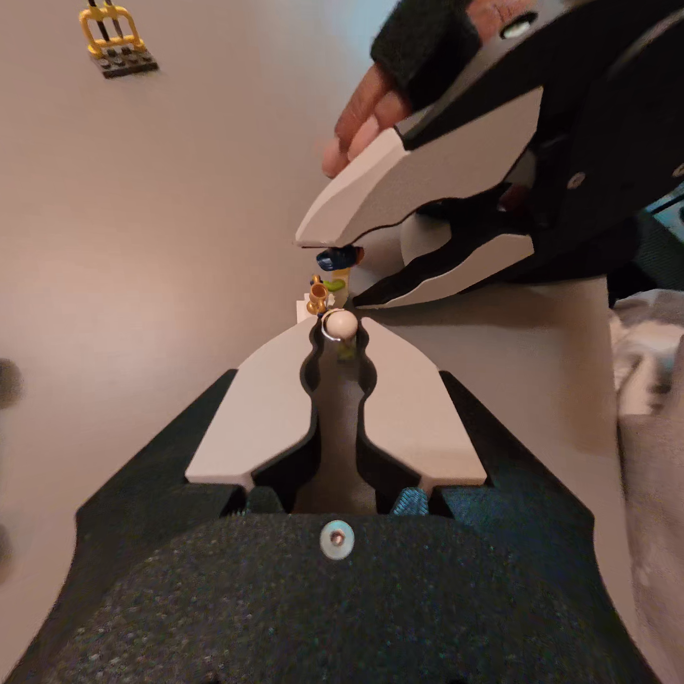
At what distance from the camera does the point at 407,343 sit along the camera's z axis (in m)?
0.108

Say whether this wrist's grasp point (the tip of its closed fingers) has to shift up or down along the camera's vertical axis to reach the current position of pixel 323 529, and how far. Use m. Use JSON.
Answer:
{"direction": "down", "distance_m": 0.042}

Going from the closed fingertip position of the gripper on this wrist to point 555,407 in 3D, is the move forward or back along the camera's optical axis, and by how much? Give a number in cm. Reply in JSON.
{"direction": "forward", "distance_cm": 5.2}

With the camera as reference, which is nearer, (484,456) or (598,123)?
(484,456)

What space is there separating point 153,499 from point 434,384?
0.248 ft

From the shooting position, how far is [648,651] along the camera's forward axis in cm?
16.3

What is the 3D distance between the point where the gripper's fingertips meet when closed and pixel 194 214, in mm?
106

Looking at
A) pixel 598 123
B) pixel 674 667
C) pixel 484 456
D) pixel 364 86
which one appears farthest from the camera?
pixel 674 667

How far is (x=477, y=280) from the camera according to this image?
0.495 feet

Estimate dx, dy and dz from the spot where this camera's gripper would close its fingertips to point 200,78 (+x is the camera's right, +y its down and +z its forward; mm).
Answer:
(-91, -164, 45)

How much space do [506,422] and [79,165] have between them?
28.5 centimetres

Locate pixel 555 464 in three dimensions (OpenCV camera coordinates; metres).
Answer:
(0.136, 0.079, 0.184)

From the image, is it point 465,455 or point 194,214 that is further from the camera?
point 194,214

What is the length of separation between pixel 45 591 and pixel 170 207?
17.8 centimetres

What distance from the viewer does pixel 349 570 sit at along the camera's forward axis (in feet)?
0.150

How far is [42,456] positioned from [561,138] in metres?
0.228

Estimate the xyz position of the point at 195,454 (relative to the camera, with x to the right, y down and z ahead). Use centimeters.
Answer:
(-3.4, 2.6, 6.6)

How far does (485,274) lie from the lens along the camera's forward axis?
148 mm

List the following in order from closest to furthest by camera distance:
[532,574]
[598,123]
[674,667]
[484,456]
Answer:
[532,574], [484,456], [598,123], [674,667]

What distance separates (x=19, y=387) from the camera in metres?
0.122

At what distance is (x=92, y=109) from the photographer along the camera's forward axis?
163mm

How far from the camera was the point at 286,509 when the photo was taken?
0.446 feet

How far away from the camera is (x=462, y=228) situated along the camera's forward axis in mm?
141

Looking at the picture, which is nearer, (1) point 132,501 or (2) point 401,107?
(1) point 132,501

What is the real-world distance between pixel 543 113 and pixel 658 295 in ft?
1.042

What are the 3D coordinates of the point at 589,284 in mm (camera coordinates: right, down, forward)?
(204, -48, 237)

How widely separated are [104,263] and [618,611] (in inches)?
13.59
